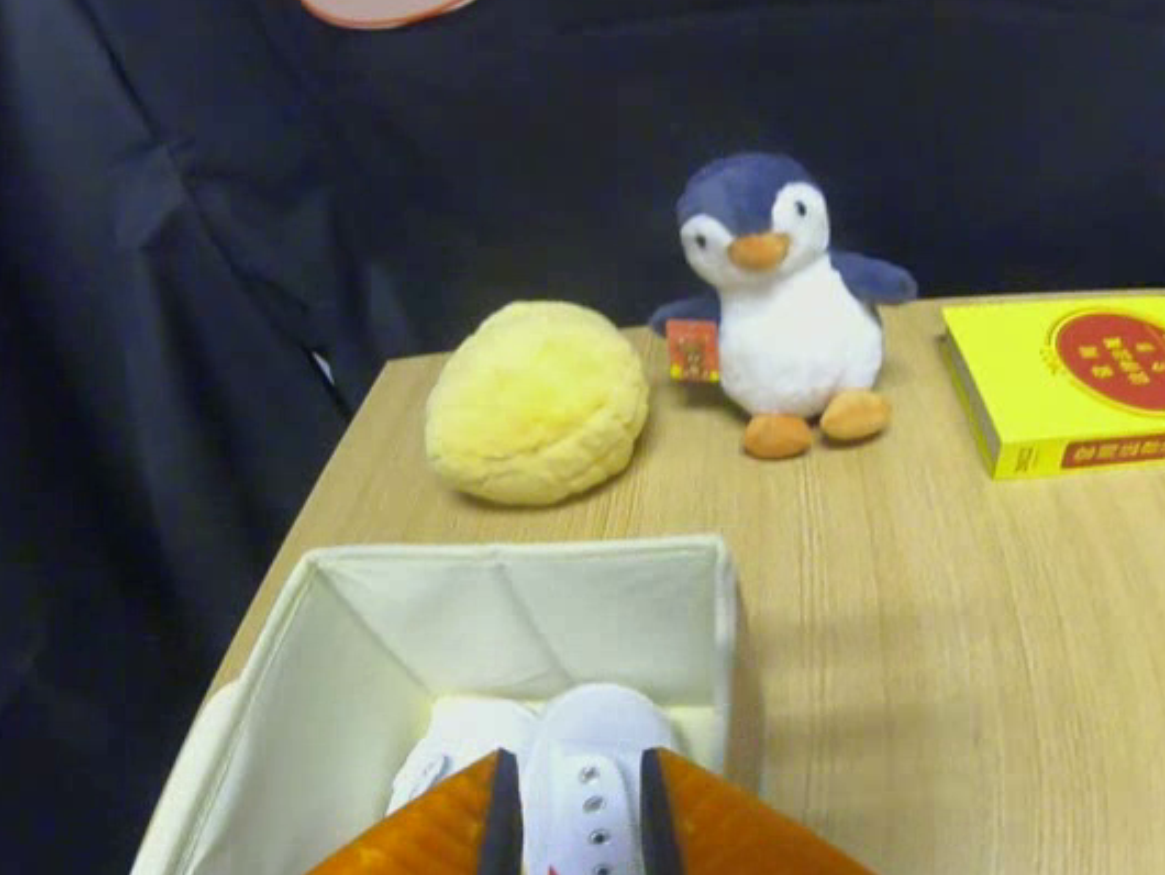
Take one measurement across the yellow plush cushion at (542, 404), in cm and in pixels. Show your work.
Physical size ≈ 15.0 cm
Opposite edges: (425, 404), (649, 404)
Size in pixels = 649 − 425 = 224 px
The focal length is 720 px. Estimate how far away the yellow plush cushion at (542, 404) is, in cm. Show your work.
Depth = focal length × physical size ÷ size in pixels = 720 × 15.0 ÷ 224 = 48.2 cm
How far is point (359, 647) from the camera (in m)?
0.310
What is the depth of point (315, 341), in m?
0.910
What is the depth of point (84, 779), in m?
0.670
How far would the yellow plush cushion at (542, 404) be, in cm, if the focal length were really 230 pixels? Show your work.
Depth = focal length × physical size ÷ size in pixels = 230 × 15.0 ÷ 224 = 15.4 cm
